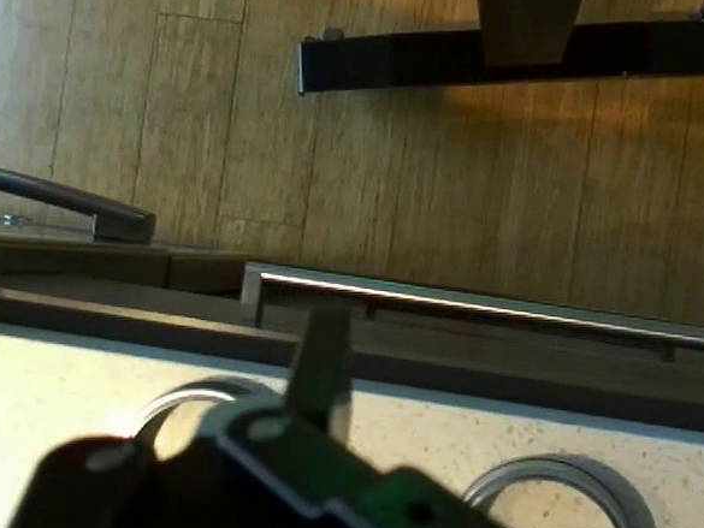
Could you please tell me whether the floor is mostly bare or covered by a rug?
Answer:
Mostly bare
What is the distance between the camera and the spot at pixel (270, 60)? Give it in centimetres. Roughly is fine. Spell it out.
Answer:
One hundred thirty-six centimetres.
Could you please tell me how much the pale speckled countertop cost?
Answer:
I can't tell from the photo
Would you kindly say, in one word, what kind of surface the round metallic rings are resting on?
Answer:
Countertop
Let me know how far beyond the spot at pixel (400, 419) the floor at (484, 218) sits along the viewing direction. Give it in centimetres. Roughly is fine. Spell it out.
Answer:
Eighty-eight centimetres.
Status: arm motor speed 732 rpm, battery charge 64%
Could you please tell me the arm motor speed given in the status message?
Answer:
732 rpm
